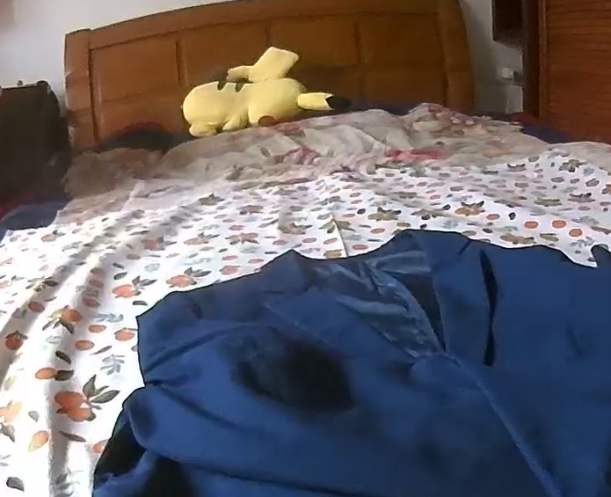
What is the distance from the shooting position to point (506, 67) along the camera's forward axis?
2.086 m

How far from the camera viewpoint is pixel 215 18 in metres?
1.836

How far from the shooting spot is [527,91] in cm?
169.4

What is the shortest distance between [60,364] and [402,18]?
1863 mm

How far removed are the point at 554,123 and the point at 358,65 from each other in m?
0.718

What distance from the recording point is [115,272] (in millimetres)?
679

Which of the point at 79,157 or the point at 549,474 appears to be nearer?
the point at 549,474

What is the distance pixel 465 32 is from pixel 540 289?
180.1 centimetres

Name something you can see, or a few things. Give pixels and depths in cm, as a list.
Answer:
- wooden headboard (285, 40): 186.4 cm
- yellow plush toy (250, 98): 170.9 cm

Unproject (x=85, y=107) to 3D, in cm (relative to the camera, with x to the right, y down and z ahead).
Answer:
(-79.1, -53.3, 180.4)

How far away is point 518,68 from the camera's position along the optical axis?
2.081m

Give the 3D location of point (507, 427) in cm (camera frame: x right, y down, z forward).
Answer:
(11.0, 9.6, 26.9)

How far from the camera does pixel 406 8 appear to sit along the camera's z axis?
6.303 ft

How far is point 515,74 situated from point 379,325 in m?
1.962

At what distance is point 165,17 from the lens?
5.964ft

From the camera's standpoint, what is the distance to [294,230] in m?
0.800

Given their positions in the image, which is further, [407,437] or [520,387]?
[520,387]
